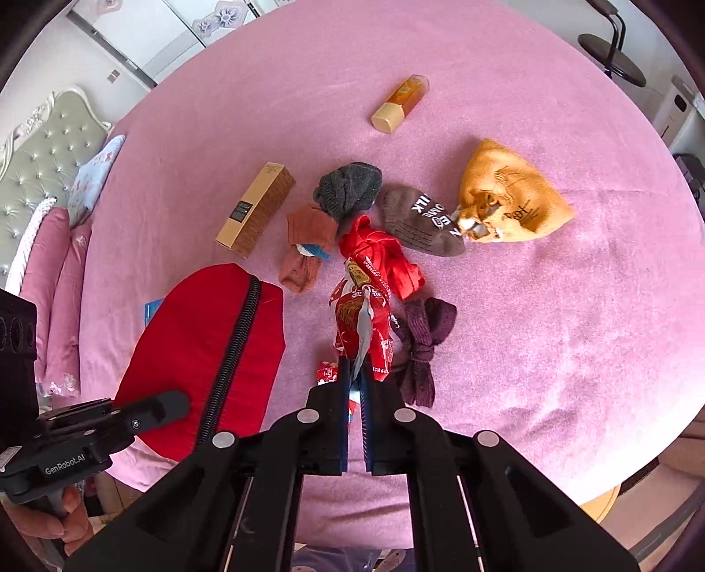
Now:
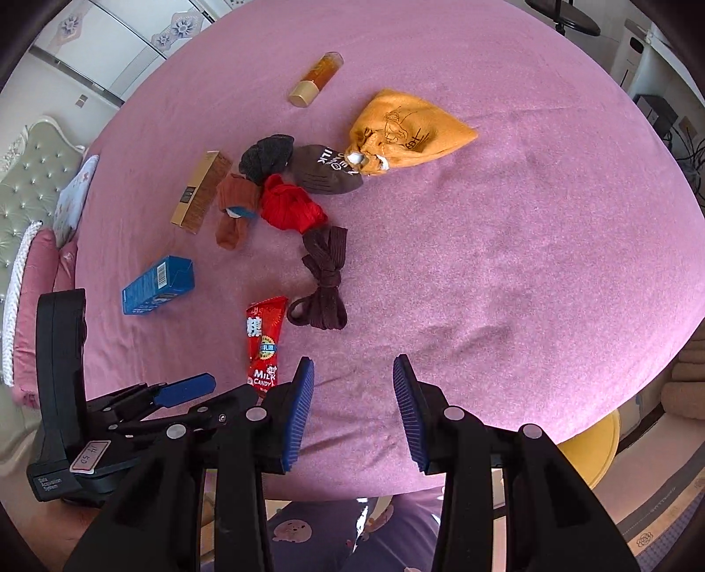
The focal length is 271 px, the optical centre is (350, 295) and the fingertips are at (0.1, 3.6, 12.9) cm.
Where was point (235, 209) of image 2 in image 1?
[309, 247]
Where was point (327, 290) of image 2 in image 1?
[421, 366]
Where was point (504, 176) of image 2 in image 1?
[591, 264]
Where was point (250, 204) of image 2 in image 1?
[326, 243]
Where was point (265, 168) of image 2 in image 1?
[349, 203]
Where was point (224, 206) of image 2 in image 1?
[296, 241]
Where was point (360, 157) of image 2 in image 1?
[473, 223]
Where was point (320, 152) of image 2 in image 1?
[415, 197]
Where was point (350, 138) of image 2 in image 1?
[466, 198]
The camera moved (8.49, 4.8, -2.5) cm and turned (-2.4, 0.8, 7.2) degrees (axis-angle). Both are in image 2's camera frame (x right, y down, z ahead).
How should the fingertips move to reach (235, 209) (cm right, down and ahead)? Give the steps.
In image 1: (309, 247)
Lens distortion: too large to triangulate
Depth by eye ≈ 28.9 cm
Right of the camera ≈ -13.7 cm
Down from the camera ≈ -10.1 cm
Offset = (right, down, depth) - fingertips = (-13.7, -10.1, 28.9) - (0.1, 3.6, 12.9) = (-13.8, -13.7, 16.0) cm
Between the fingers? no
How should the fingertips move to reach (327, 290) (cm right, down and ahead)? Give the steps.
In image 1: (421, 366)
Lens distortion: small
Corrected for the turn = (421, 366) rotated by (2.4, -0.8, -7.2) degrees = (424, 345)
Shift in x = 424 - 327 = 97 px
Pixels from centre = 424 - 350 = 74 px
Depth = (focal length * move right - pixels from centre * move ahead) / shift = (271 * 8.49 - 74 * (-2.5)) / 97 = (2300.79 - (-185)) / 97 = 2485.79 / 97 = 25.6 cm
Right of the camera = (x - centre x) * depth / focal length = (327 - 350) * 25.6 / 271 = -2.2 cm
Down from the camera = (y - centre y) * depth / focal length = (290 - 295) * 25.6 / 271 = -0.5 cm
Offset = (right, down, depth) - fingertips = (-2.2, -0.5, 25.6) - (0.1, 3.6, 12.9) = (-2.3, -4.1, 12.7) cm
Between the fingers? no
